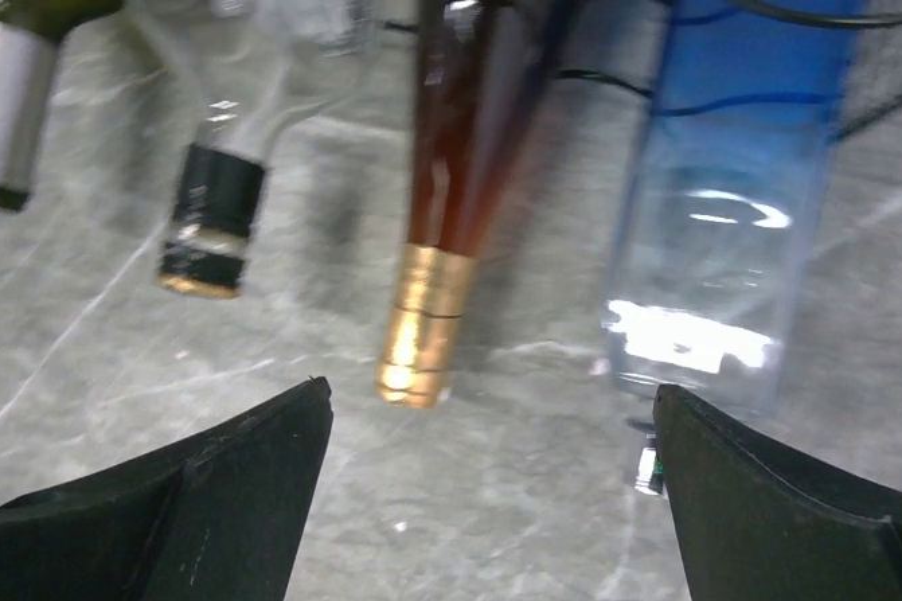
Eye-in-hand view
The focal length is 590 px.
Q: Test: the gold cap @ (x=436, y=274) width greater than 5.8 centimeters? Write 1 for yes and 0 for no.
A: 0
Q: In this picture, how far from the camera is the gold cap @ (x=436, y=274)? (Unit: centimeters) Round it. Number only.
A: 22
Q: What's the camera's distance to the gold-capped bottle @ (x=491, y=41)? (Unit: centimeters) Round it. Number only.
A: 21
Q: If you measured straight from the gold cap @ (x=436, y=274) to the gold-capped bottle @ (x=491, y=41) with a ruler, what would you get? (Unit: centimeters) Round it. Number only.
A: 9
